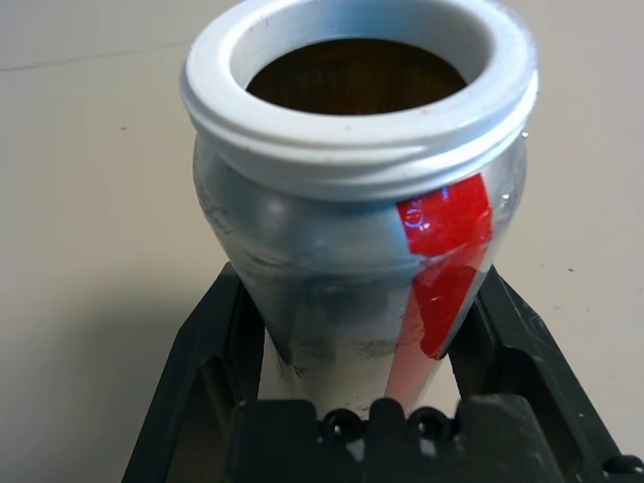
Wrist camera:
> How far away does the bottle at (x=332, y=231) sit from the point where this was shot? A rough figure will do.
2 inches
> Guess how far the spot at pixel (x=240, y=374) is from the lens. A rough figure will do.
3 inches
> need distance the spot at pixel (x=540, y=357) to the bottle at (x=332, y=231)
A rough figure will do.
2 inches
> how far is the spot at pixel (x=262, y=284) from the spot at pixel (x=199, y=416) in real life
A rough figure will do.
1 inch
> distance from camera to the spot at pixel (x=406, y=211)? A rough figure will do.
2 inches
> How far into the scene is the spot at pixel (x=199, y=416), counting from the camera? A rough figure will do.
3 inches
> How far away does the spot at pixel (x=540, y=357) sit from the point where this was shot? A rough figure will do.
3 inches
